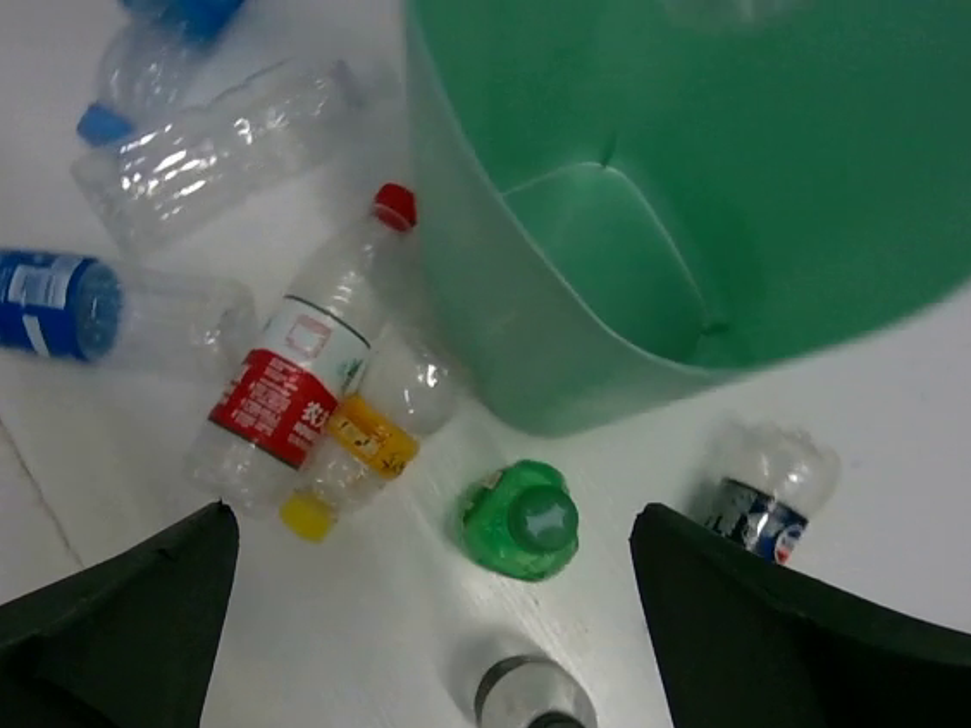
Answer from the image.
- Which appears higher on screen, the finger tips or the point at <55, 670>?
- the finger tips
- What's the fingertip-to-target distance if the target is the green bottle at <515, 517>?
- 15.1 centimeters
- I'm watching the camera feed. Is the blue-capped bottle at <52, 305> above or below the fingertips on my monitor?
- above
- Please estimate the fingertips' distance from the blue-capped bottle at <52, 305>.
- 34.2 centimeters
